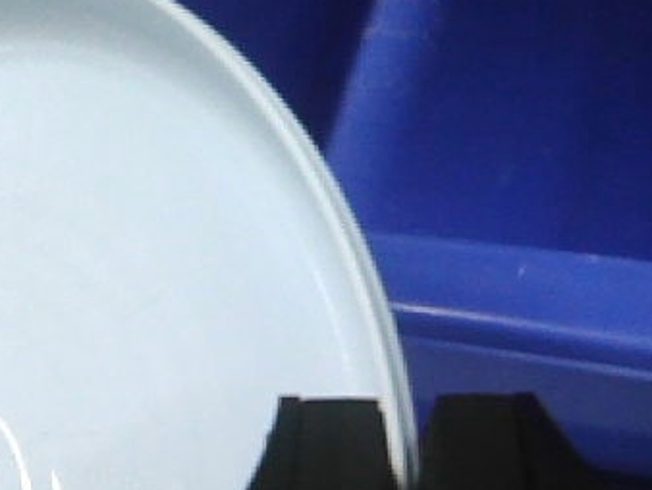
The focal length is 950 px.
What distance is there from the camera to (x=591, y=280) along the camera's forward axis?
22.2cm

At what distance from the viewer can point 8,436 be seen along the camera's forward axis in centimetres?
16.1

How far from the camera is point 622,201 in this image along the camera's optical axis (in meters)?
0.424

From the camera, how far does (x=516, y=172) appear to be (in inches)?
17.53

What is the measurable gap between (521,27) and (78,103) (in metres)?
0.376

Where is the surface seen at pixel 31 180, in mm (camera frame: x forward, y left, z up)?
(161, 48, 11)

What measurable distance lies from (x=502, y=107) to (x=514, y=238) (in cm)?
7.8

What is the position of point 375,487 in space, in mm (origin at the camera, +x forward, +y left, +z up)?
(94, -5, -24)

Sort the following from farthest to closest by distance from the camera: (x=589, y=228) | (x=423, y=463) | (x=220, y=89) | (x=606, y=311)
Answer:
(x=589, y=228) > (x=606, y=311) > (x=220, y=89) > (x=423, y=463)

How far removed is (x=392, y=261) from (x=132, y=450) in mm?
103

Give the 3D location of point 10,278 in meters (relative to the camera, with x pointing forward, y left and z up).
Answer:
(0.162, 0.051, -0.005)

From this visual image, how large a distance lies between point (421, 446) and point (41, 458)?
0.078 meters

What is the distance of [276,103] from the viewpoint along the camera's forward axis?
130mm

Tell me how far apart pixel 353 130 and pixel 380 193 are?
0.045 m

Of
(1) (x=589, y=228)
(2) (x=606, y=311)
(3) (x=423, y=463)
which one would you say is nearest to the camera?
(3) (x=423, y=463)

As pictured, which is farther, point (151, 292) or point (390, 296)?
point (390, 296)

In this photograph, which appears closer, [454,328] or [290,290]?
[290,290]

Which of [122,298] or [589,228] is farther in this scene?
[589,228]

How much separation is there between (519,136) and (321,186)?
0.343 meters

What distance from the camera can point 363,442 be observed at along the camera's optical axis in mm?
102

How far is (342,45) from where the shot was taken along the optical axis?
1.669ft

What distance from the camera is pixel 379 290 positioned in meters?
0.122

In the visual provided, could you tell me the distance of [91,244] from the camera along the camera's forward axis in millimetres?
156
